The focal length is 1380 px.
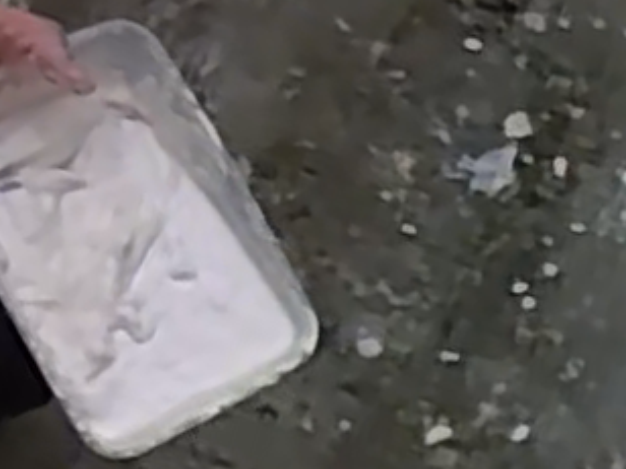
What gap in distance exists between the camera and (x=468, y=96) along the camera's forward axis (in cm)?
160.1

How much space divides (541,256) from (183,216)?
0.984m

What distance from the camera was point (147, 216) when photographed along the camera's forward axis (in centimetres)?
61.2

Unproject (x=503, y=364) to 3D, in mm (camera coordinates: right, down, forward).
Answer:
(203, 140, 1500)

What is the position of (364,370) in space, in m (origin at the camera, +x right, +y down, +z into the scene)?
(0.056, 0.147, 1.489)

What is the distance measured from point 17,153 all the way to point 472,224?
1.014 metres

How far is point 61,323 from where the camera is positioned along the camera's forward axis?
1.910ft

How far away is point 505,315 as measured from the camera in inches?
60.08

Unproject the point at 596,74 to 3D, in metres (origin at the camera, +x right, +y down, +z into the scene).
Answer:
(0.324, -0.184, 1.637)

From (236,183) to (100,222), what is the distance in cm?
6.3

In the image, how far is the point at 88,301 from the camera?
58.8 centimetres

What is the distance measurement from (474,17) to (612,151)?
228 mm

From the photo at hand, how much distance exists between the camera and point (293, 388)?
1.486m

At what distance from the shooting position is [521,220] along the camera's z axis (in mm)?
1567

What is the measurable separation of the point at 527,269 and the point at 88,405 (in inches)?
40.40

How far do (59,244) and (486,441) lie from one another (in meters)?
0.940

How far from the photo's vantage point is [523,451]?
1.457 metres

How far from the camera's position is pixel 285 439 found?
1473 mm
